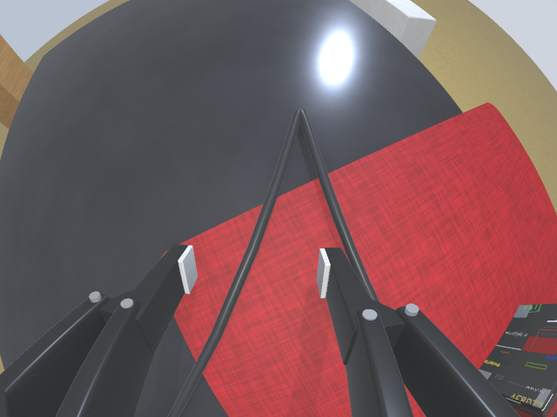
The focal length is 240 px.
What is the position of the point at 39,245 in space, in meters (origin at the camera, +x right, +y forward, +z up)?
(-0.199, 0.124, -0.031)

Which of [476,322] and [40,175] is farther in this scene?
[40,175]

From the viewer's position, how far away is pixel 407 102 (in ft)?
0.502

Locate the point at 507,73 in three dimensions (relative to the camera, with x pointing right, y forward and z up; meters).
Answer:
(2.288, 1.279, 1.350)

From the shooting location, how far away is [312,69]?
0.163 metres

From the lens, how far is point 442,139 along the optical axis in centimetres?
14.1

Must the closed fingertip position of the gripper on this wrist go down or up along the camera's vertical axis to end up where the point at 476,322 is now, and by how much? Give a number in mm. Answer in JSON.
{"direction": "down", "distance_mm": 47}

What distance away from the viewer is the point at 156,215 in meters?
0.130

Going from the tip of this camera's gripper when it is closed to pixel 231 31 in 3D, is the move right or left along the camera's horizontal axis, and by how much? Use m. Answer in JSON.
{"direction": "left", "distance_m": 0.035}

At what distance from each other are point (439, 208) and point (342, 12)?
0.775 ft

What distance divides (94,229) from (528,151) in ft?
7.144

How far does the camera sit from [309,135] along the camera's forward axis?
135 mm

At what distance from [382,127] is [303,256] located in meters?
0.103

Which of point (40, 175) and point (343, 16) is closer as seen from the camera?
point (40, 175)

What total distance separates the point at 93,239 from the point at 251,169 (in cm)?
11.8

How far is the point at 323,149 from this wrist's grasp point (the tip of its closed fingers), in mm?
79

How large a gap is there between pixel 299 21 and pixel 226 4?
0.104 m

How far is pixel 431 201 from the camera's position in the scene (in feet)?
0.417

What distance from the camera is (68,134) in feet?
0.513

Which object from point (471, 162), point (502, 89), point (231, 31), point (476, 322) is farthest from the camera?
point (502, 89)

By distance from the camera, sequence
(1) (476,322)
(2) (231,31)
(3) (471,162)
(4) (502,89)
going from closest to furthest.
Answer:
(1) (476,322), (3) (471,162), (2) (231,31), (4) (502,89)

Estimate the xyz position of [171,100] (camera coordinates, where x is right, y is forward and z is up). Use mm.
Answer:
(-82, 158, 84)

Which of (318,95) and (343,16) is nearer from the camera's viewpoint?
(318,95)

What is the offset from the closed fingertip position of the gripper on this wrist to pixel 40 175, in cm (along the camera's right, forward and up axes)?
(-21.8, 3.3, 5.8)

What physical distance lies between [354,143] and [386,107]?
0.047 meters

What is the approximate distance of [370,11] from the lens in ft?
2.691

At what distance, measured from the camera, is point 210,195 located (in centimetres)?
13.3
